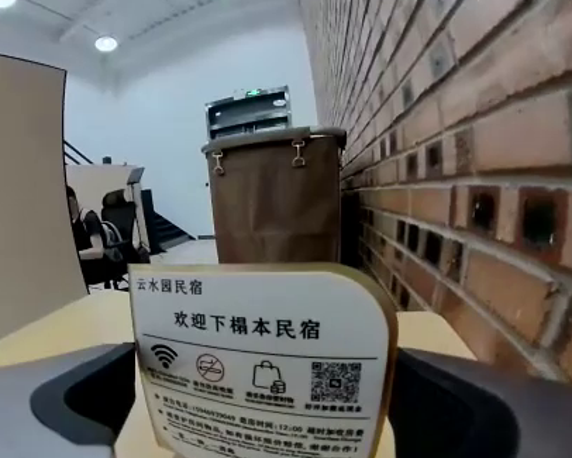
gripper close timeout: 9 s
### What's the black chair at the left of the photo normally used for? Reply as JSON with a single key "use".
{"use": "sitting on"}

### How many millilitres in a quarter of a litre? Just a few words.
250 millilitres

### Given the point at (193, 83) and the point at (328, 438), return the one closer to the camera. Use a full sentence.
From the camera's viewpoint, the closer of the point at (193, 83) and the point at (328, 438) is the point at (328, 438).

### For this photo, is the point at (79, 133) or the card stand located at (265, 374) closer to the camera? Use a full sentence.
The nearer to the camera, of the point at (79, 133) and the card stand located at (265, 374), is the card stand located at (265, 374).

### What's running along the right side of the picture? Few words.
a brick-patterned wall

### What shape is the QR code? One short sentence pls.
The QR code is square.

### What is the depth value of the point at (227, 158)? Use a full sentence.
From where the picture was taken, the point at (227, 158) is about 0.56m away.

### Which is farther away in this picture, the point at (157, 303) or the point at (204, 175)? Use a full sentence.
From the camera's viewpoint, the farther of the point at (157, 303) and the point at (204, 175) is the point at (204, 175).

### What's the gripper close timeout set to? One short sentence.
The gripper close timeout is set to 9 s.

